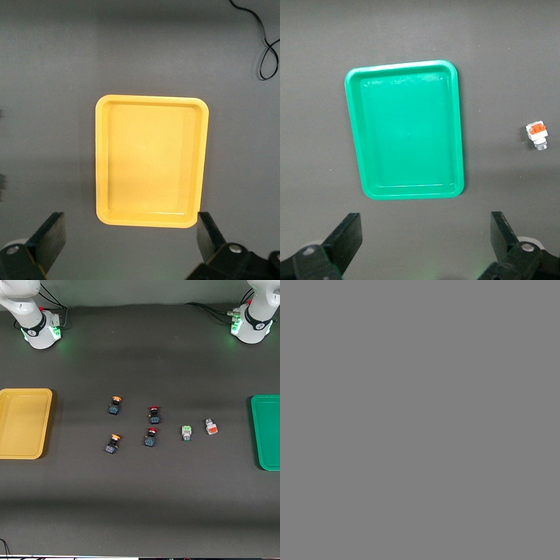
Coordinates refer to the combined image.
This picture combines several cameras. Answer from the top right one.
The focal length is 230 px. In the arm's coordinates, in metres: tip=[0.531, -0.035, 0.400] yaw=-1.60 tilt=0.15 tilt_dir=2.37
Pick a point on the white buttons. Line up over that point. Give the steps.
White buttons: pixel (536, 135)
Spot straight below the gripper: (453, 136)
Error right in the image: about 0.190 m
Error up in the image: about 0.006 m
Image right, in the arm's axes = (cos(yaw), sin(yaw)) = (cos(-1.60), sin(-1.60)) = (-0.029, -1.000)
Image up, in the arm's axes = (-sin(yaw), cos(yaw)) = (1.000, -0.029)
Move = error right * image right + error up * image up = 0.190 * (-0.029, -1.000) + 0.006 * (1.000, -0.029) = (0.000, -0.190) m
Target = tip + move = (0.531, -0.035) + (0.000, -0.190) = (0.531, -0.225) m
Length of the move = sqrt(0.000^2 + (-0.190)^2) = 0.190 m
Lined up before moving (within 0.02 m)? 0.190 >= 0.02, so no
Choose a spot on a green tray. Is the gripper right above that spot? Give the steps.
Green tray: pixel (404, 130)
Spot straight below the gripper: (453, 136)
Error right in the image: about -0.122 m
Error up in the image: about 0.013 m
Image right, in the arm's axes = (cos(yaw), sin(yaw)) = (cos(-1.60), sin(-1.60)) = (-0.029, -1.000)
Image up, in the arm's axes = (-sin(yaw), cos(yaw)) = (1.000, -0.029)
Move = error right * image right + error up * image up = -0.122 * (-0.029, -1.000) + 0.013 * (1.000, -0.029) = (0.017, 0.122) m
Target = tip + move = (0.531, -0.035) + (0.017, 0.122) = (0.548, 0.087) m
Length of the move = sqrt(0.017^2 + 0.122^2) = 0.123 m
Lined up (within 0.02 m)? 0.123 >= 0.02, so no
